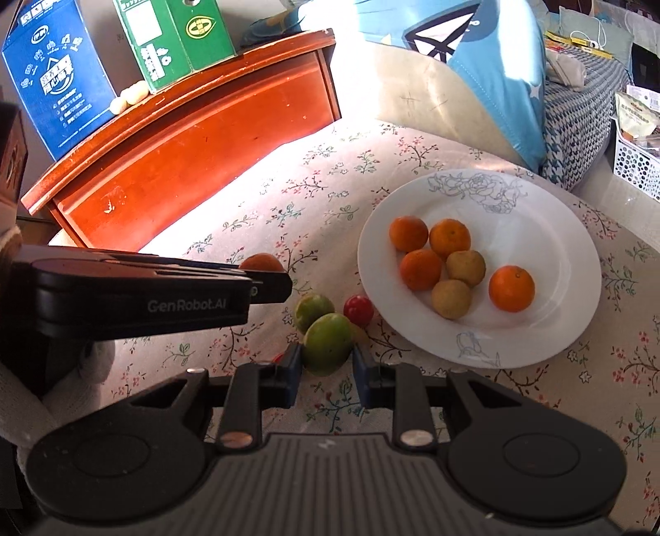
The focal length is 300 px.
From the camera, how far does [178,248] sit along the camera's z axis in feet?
1.131

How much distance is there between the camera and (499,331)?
0.175m

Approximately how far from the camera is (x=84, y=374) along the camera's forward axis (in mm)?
94

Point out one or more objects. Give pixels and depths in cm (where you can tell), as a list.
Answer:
- white plate (548, 215): 21.7 cm
- green fruit (328, 343): 13.4 cm
- orange (261, 262)
- red-brown wooden cabinet (185, 149): 35.3 cm
- red tomato (357, 311): 20.6 cm

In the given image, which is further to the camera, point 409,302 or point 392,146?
point 392,146

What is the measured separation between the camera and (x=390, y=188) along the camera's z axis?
30.9 cm

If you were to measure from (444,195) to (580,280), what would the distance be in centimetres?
14.7

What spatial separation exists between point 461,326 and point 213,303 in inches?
6.03

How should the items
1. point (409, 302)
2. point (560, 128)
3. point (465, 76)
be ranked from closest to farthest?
point (409, 302), point (465, 76), point (560, 128)

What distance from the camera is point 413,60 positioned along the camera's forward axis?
0.966ft

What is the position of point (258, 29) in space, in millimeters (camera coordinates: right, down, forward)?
(-144, -530, 489)

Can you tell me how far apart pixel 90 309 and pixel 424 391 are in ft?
0.329

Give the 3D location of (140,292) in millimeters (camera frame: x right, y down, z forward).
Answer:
(-59, 5, 85)

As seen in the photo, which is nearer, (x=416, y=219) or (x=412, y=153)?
(x=416, y=219)

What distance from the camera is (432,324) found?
19.1 centimetres

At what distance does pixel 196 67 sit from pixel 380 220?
0.944 ft

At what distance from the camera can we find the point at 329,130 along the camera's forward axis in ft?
1.435

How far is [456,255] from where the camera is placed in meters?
0.199
